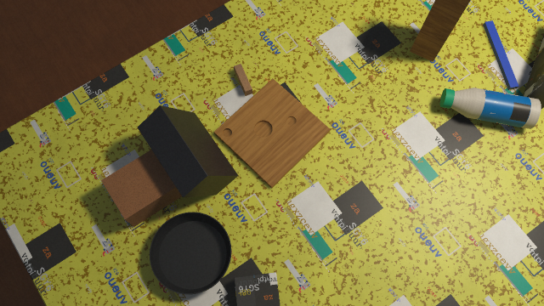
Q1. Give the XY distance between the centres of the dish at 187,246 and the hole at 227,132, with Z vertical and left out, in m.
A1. 0.195

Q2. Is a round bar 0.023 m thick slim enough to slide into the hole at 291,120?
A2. no

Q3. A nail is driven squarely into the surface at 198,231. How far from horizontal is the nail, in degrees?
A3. 90

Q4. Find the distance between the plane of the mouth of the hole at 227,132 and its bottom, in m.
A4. 0.005

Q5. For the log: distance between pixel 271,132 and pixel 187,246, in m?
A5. 0.220

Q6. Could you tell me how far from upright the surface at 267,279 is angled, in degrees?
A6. 90

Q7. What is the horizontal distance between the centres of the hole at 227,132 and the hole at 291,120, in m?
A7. 0.103

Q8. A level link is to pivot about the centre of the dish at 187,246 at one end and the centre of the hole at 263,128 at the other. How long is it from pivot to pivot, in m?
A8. 0.221

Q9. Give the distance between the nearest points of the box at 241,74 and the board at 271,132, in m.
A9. 0.006

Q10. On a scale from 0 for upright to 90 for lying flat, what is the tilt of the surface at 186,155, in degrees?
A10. 62

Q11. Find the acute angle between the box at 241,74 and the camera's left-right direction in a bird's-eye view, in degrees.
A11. 67

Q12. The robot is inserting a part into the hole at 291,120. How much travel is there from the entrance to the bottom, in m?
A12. 0.004

